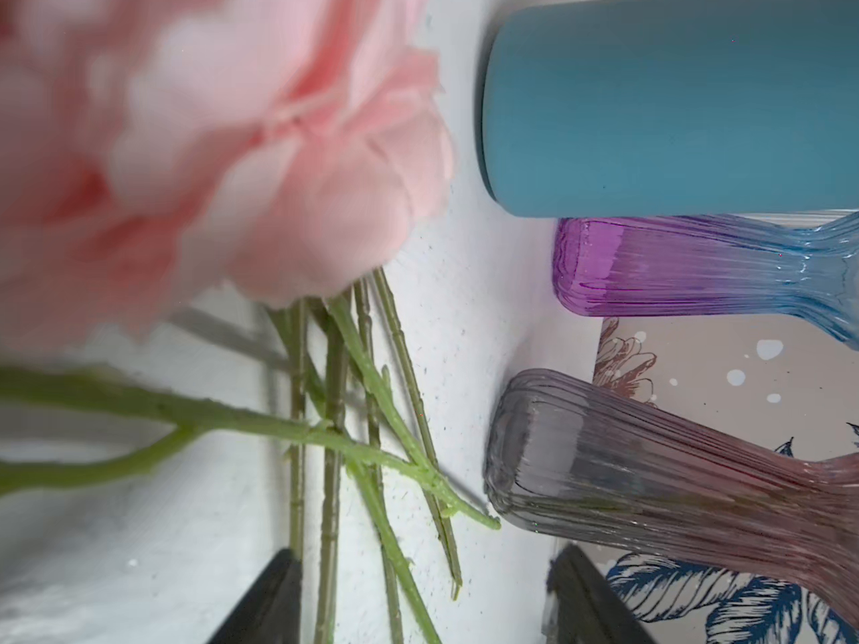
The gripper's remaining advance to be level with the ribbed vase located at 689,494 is 12 cm.
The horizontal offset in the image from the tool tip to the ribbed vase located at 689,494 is 15 cm to the right.
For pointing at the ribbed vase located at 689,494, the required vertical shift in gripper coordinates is down.
